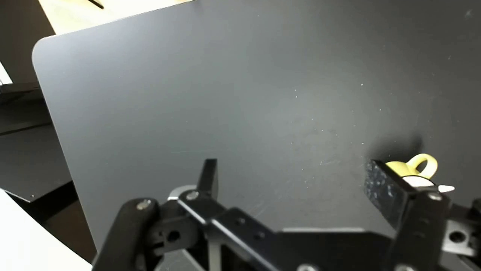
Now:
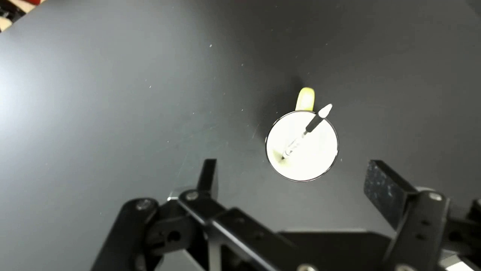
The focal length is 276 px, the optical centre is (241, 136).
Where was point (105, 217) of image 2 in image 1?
[218, 176]
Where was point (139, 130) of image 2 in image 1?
[273, 126]
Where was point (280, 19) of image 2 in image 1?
[432, 87]
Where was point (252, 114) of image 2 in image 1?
[369, 150]
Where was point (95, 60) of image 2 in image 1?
[261, 57]
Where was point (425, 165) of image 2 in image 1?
out of view
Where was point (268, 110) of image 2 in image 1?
[383, 152]
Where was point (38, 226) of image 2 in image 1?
[164, 163]
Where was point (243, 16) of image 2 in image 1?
[403, 72]
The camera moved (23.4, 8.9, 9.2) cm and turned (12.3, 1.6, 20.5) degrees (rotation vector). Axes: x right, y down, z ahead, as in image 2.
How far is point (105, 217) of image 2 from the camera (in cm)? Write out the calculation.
Same point in image 1: (218, 176)
Lens distortion: small
Corrected for the turn = (218, 176) rotated by (-12.3, -1.6, -20.5) degrees = (236, 246)
Disparity in x = 236 - 105 = 131 px
Pixels from centre = 236 - 241 = -5 px
Depth = (focal length × move right - pixels from centre × move ahead) / disparity = (276 × 23.4 - (-5) × 9.2) / 131 = (6458.4 - (-46)) / 131 = 6504.4 / 131 = 49.7 cm
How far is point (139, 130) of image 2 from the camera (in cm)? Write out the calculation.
Same point in image 1: (273, 126)
Lens distortion: small
Corrected for the turn = (273, 126) rotated by (-12.3, -1.6, -20.5) degrees = (271, 175)
Disparity in x = 271 - 139 = 132 px
Pixels from centre = 271 - 241 = 30 px
Depth = (focal length × move right - pixels from centre × move ahead) / disparity = (276 × 23.4 - 30 × 9.2) / 132 = (6458.4 - 276) / 132 = 6182.4 / 132 = 46.8 cm
